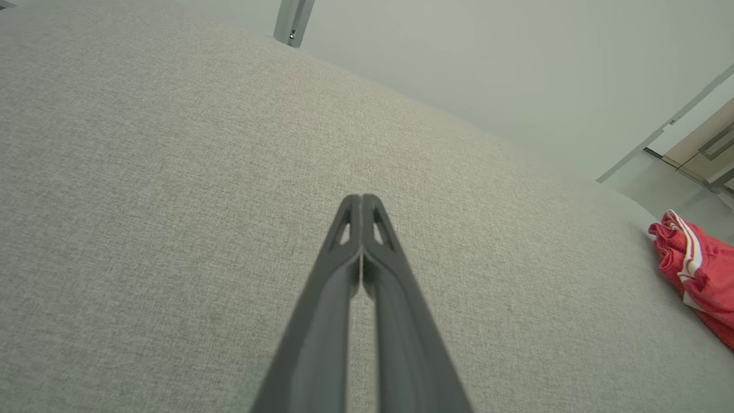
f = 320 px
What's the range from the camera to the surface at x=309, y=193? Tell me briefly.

The camera is separated from the surface at x=309, y=193 by 23.2cm.

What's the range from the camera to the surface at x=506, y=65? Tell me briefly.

The camera is separated from the surface at x=506, y=65 by 69.7cm.

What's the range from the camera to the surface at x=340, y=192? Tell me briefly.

The camera is separated from the surface at x=340, y=192 by 24.6cm.

